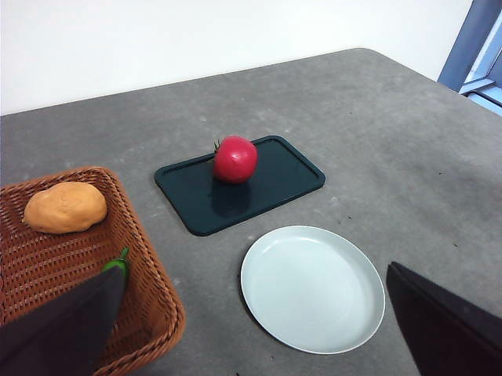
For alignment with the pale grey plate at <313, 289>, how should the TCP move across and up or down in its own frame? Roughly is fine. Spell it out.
right seven centimetres, then down twenty-two centimetres
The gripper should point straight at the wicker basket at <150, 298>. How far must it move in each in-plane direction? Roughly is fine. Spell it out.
left twelve centimetres, then down eighteen centimetres
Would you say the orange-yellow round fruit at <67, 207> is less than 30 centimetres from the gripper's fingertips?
no
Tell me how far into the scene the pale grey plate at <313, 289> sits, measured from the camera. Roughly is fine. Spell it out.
forty-seven centimetres
